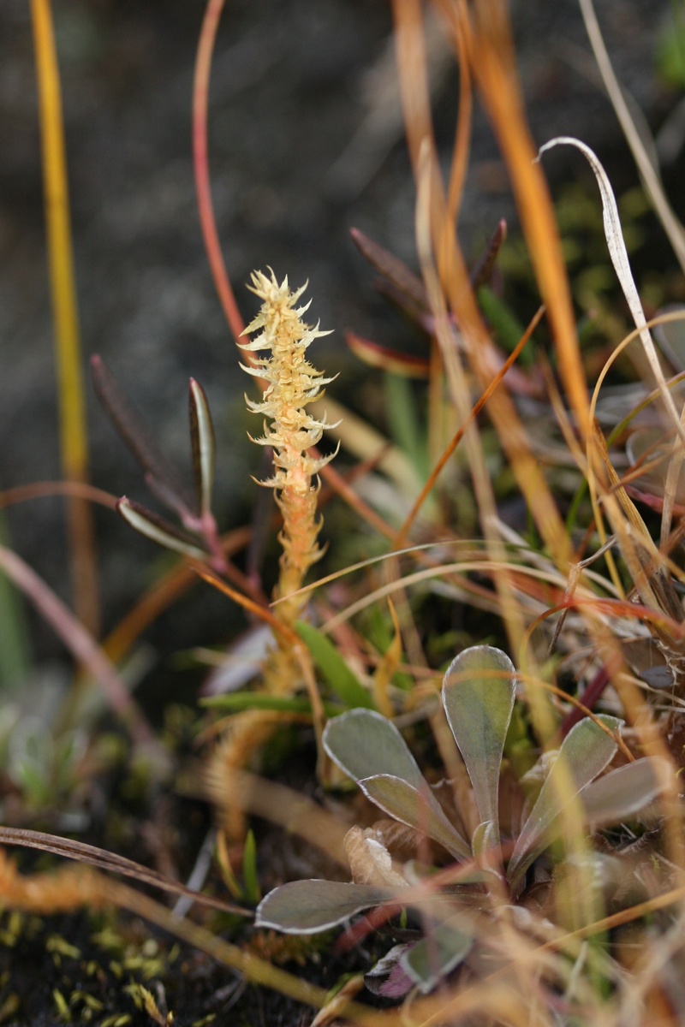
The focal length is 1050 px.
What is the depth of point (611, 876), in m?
0.088
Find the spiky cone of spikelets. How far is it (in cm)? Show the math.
Position in the image: (288, 491)
Edge pixels: (235, 836), (296, 289)
Span in pixels = sqrt((296 - 235)**2 + (836 - 289)**2) = 550 px
True span ~ 5.0 cm
Depth = focal length * true span / span in pixels = 1050 * 5.0 / 550 = 9.5 cm
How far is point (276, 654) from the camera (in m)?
0.112
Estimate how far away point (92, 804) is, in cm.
13.3
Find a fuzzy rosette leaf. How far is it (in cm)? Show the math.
Position in the image: (482, 719)
Edge pixels: (478, 647), (494, 840)
Span in pixels = sqrt((494 - 478)**2 + (840 - 647)**2) = 194 px
True span ~ 1.8 cm
Depth = focal length * true span / span in pixels = 1050 * 1.8 / 194 = 9.7 cm
